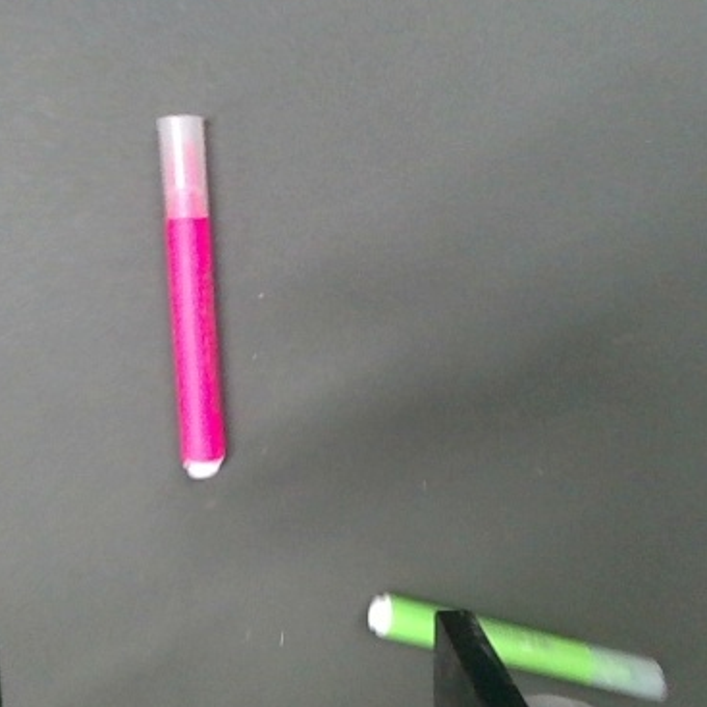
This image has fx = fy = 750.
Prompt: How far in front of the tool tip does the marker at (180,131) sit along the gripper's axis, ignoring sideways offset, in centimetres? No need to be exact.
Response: ~12 centimetres

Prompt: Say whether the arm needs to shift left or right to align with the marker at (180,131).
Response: left

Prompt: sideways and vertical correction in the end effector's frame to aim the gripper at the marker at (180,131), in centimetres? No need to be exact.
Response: left by 2 centimetres; up by 14 centimetres

